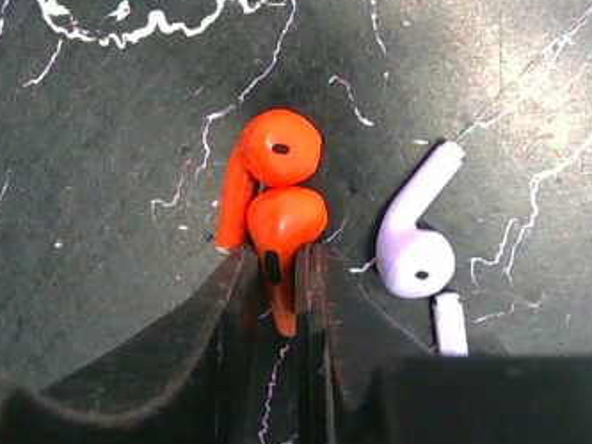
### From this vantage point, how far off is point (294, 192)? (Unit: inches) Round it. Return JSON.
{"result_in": 6}

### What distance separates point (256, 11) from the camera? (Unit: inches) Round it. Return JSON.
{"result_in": 6}

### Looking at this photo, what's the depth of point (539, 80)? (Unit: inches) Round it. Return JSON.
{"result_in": 6}

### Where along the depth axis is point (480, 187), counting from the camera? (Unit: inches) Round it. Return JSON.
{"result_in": 6}

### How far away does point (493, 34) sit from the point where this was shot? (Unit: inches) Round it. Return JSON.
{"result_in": 5}

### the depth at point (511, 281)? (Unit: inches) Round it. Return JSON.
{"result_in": 6}

